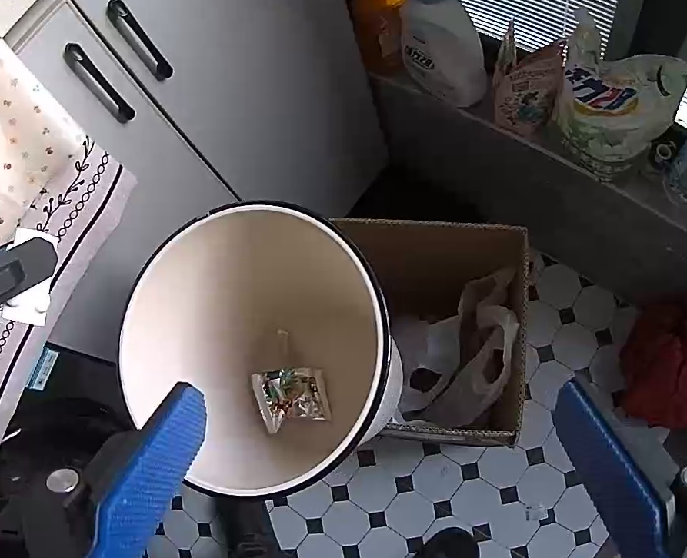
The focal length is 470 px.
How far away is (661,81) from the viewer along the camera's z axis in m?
0.455

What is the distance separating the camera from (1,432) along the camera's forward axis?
0.474 metres

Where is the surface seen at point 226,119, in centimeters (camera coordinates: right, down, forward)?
(-16.2, -21.4, 60.4)

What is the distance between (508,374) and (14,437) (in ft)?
2.380

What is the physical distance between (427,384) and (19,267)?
0.737 meters

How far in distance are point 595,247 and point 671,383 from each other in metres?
0.310

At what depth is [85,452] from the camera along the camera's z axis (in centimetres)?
70.2

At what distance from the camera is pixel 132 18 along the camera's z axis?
0.388 metres

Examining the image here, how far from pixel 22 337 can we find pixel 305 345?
1.142 ft

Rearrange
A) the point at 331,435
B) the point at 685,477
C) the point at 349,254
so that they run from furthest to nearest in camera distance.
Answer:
1. the point at 331,435
2. the point at 349,254
3. the point at 685,477

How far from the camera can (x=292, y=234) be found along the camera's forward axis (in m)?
0.412

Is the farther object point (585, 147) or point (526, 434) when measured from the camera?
point (526, 434)

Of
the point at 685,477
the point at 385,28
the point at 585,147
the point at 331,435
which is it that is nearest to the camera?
the point at 685,477

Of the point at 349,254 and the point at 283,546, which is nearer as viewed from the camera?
the point at 349,254

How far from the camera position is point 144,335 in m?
0.411

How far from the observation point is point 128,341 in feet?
1.290

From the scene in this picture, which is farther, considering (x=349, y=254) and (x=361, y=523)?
(x=361, y=523)

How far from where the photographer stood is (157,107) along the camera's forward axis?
1.658 feet

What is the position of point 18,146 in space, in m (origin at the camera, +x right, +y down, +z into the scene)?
(-0.304, -0.116, 0.350)

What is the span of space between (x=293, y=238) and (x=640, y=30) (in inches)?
21.49

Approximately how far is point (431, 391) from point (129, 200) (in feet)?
1.904

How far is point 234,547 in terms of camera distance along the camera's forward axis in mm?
900

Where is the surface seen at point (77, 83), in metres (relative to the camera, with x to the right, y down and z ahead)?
(-0.276, -0.193, 0.397)
